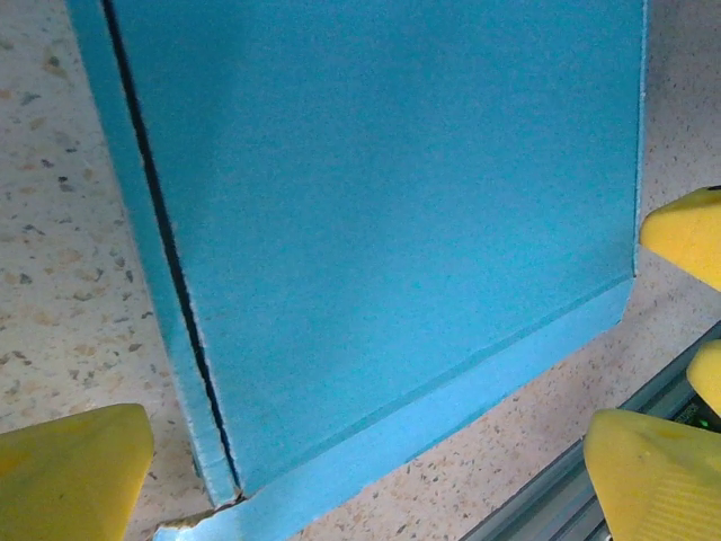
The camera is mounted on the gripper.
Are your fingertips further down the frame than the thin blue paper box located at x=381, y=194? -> Yes.
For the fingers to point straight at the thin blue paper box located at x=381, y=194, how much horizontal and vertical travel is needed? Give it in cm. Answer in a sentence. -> For a straight-on approach to the thin blue paper box located at x=381, y=194, shift the end effector 0.3cm right and 3.8cm up.
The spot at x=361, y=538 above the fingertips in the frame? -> No.
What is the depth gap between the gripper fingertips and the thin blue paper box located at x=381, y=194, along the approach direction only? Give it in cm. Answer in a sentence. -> Measured along the approach axis, the fingertips are short of the thin blue paper box located at x=381, y=194 by 4.4cm.
